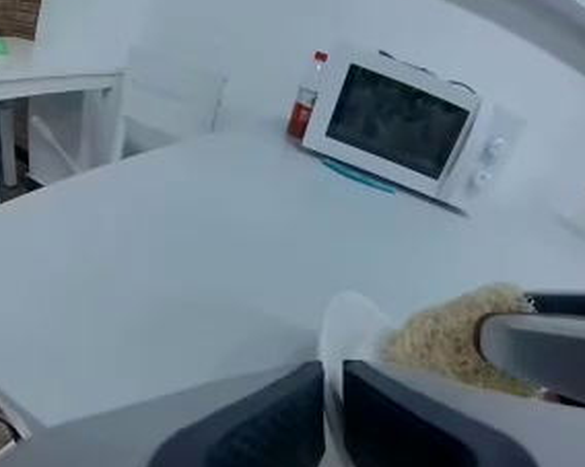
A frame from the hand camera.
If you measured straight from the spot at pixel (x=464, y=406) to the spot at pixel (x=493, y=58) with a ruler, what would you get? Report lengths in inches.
They're about 46 in apart.
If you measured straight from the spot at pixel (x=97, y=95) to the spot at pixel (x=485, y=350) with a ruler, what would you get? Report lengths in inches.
They're about 54 in apart.
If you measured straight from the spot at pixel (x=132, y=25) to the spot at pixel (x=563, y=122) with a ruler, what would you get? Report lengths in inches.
They're about 69 in apart.
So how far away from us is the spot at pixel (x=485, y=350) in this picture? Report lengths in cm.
12 cm, roughly.
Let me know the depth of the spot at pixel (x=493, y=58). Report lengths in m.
About 0.82 m.
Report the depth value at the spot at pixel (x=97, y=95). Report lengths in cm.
I'd say 105 cm.
